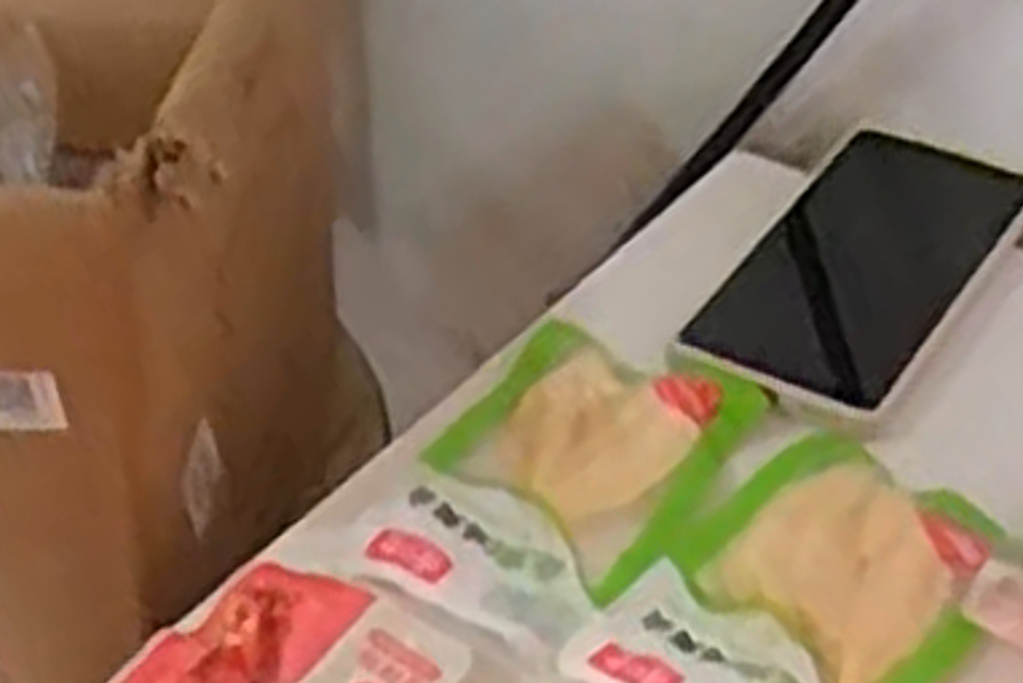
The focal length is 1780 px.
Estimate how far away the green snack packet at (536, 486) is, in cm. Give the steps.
Edges: (696, 364), (464, 622)
True span ≈ 10.6 cm
Apparent span = √((696 - 464)² + (622 - 364)²) = 347 px
Distance from the camera = focal length × true span / apparent span = 1780 × 10.6 / 347 = 54.4 cm
